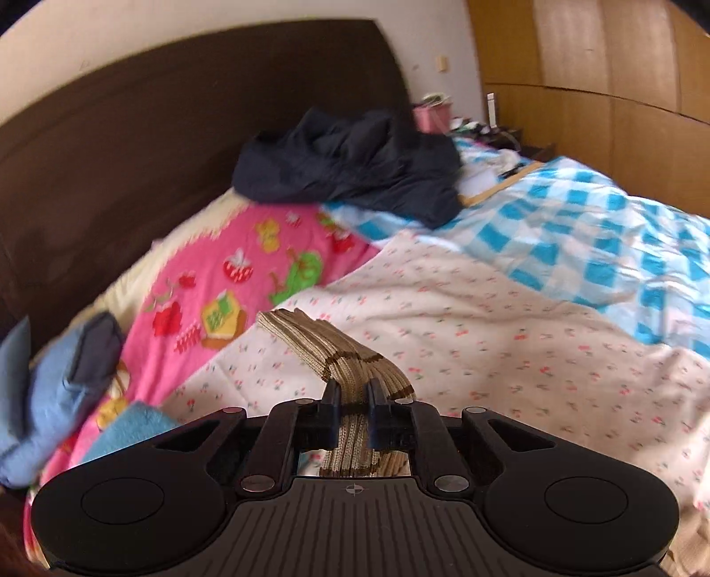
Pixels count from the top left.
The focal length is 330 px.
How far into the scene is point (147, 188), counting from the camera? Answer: 0.61 m
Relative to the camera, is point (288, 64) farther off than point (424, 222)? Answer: yes
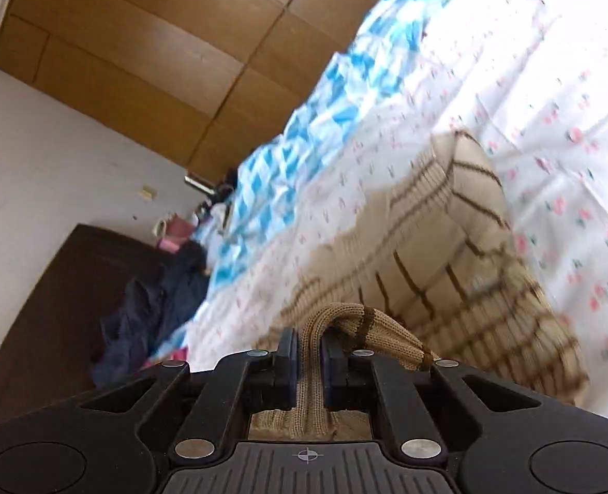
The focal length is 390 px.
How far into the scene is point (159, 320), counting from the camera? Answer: 1.04 m
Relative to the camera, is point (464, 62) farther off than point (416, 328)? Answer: yes
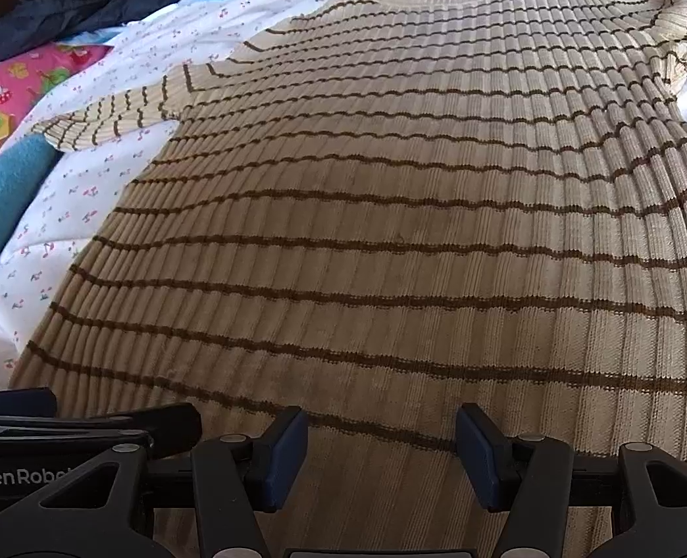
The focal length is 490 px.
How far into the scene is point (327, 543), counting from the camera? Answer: 0.15 m
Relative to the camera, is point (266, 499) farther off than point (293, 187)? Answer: no
